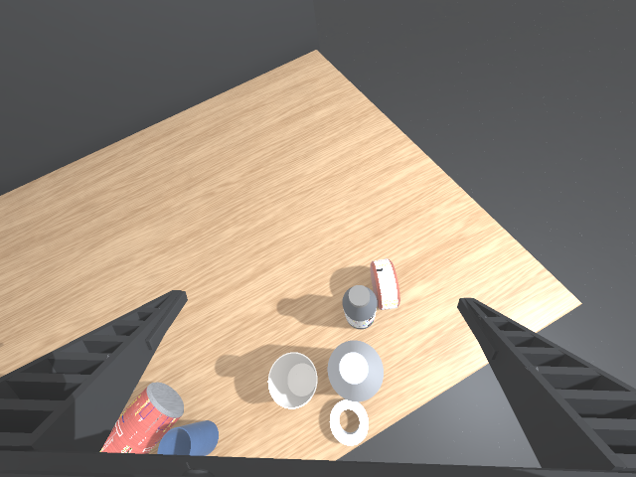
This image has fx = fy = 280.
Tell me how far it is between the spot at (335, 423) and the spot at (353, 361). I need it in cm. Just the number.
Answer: 20.1
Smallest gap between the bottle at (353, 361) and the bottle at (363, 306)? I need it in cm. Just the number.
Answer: 3.5
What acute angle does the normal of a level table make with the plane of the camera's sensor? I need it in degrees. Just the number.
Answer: 62
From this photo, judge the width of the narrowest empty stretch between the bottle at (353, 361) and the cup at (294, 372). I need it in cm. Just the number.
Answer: 2.3
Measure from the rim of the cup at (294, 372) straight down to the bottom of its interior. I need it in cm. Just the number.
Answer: 7.0
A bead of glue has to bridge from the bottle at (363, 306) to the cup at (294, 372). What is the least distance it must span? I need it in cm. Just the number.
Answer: 8.5
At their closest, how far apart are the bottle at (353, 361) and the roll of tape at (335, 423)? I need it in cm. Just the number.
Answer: 0.6
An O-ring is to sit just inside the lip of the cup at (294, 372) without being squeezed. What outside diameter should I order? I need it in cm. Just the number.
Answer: 7.1
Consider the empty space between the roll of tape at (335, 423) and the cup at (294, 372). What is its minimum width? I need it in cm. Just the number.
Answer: 3.7
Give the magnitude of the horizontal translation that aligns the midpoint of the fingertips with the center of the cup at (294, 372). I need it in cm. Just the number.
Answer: 9.4
